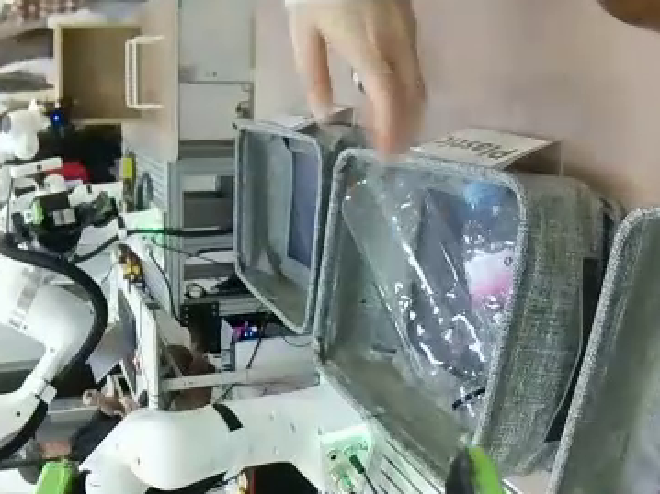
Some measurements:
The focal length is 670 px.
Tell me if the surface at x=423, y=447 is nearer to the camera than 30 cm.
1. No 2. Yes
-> 1.
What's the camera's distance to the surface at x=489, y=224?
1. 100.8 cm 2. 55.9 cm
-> 2.
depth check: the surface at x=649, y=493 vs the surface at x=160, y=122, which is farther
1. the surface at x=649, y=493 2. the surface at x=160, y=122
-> 2.
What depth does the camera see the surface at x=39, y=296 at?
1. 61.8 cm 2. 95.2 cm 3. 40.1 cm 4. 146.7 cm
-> 2.
